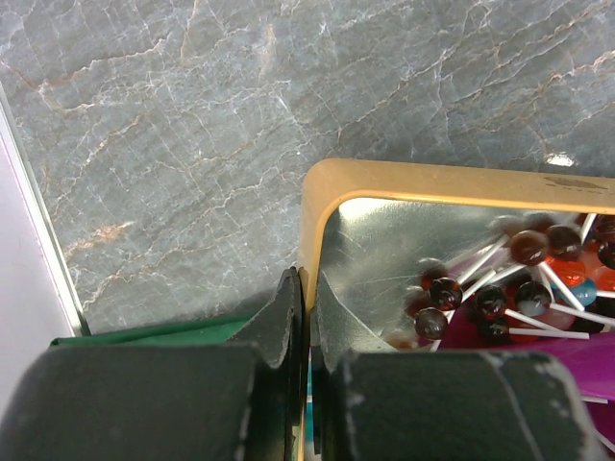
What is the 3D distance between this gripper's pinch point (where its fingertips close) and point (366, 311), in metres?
0.06

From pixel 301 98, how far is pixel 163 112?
0.285 ft

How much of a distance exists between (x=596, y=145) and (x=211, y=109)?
20.3 cm

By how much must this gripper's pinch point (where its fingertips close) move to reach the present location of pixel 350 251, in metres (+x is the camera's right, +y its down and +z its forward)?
(0.019, -0.010, 0.026)

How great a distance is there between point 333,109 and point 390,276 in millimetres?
94

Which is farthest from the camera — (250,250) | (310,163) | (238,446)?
(250,250)

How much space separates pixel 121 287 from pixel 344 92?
8.12 inches

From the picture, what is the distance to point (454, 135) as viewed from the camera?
0.19 meters

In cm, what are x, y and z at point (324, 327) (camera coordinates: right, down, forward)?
(0.3, 2.2, 8.8)

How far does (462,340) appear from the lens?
0.19 m

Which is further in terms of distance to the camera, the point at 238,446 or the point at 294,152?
the point at 294,152

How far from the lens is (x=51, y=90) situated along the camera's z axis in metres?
0.24

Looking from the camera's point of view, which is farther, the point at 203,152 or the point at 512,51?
the point at 203,152

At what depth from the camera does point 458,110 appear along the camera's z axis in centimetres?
19.0

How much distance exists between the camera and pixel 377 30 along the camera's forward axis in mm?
189

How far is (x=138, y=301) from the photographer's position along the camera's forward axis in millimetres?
271

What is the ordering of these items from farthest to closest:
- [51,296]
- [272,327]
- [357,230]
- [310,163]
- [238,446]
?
[51,296]
[310,163]
[357,230]
[272,327]
[238,446]

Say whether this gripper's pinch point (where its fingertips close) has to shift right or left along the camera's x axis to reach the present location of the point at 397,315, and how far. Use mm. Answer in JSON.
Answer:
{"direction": "right", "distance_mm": 45}

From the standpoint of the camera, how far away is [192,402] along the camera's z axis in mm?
31

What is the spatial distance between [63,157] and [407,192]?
9.62 inches

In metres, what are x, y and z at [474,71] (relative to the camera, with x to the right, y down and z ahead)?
(0.079, -0.079, 0.184)

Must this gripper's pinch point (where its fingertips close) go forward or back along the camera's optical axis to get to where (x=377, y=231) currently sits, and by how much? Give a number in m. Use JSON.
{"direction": "forward", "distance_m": 0.023}

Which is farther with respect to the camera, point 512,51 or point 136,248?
point 136,248

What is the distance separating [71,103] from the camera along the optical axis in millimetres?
241

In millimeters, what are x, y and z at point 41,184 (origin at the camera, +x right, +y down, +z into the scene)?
(-193, -33, 265)

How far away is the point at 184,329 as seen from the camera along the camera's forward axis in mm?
257
